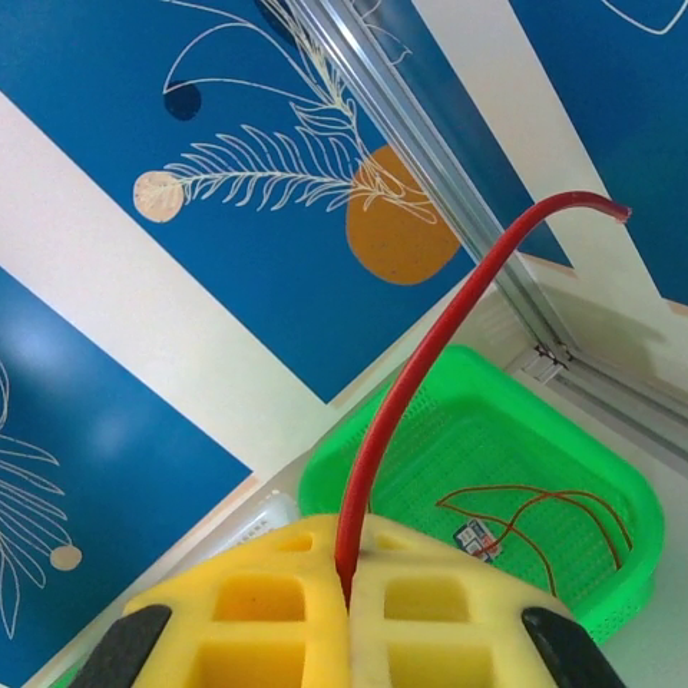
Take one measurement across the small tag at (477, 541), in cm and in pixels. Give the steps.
True span: about 4.6 cm
Endpoints: (462, 526), (494, 558)
Apparent span = sqrt((494 - 462)^2 + (558 - 526)^2) = 45 px
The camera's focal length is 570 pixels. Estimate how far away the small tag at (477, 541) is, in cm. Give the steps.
Distance = focal length * true span / apparent span = 570 * 4.6 / 45 = 58.3 cm
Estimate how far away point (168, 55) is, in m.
0.525
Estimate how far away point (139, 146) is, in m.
0.544
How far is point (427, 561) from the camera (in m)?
0.074
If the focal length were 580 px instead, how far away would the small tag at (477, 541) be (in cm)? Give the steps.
Distance = focal length * true span / apparent span = 580 * 4.6 / 45 = 59.3 cm
